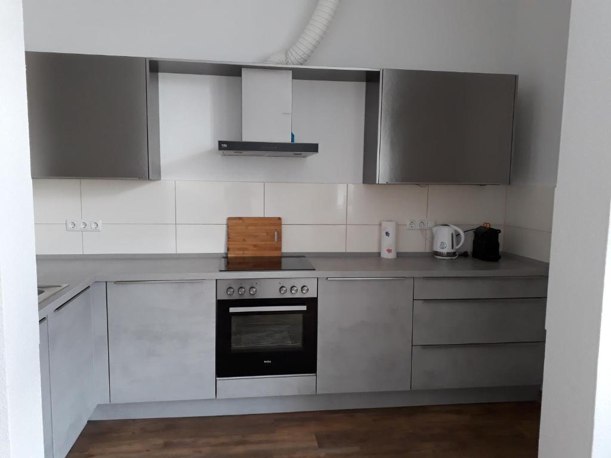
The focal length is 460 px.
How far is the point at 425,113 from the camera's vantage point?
9.35 feet

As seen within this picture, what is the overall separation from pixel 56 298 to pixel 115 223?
106cm

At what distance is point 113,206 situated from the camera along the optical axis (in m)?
2.98

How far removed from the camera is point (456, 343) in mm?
2803

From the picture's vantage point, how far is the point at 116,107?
8.54 feet

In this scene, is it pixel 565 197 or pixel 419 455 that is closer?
pixel 565 197

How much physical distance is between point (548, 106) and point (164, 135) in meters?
2.47

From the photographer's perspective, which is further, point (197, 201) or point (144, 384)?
point (197, 201)

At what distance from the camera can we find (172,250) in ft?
10.0

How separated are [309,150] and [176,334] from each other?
1.27m

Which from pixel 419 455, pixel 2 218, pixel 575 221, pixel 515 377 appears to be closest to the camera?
pixel 2 218

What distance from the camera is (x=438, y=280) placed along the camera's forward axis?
9.04ft

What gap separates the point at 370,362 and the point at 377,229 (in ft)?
3.07

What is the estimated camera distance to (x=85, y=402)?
2381 mm

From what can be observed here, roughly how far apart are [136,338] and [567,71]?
2344mm

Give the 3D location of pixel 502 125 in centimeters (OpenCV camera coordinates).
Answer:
(125, -66, 293)

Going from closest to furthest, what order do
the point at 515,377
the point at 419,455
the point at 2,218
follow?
the point at 2,218
the point at 419,455
the point at 515,377

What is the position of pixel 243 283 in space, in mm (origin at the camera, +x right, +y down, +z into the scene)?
(-351, 311, 2633)

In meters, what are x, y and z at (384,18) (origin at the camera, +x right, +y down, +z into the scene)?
(0.53, -1.42, 3.12)

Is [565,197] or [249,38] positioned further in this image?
[249,38]

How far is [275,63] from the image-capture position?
2.86m

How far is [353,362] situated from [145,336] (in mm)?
1198

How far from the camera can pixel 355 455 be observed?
236 centimetres
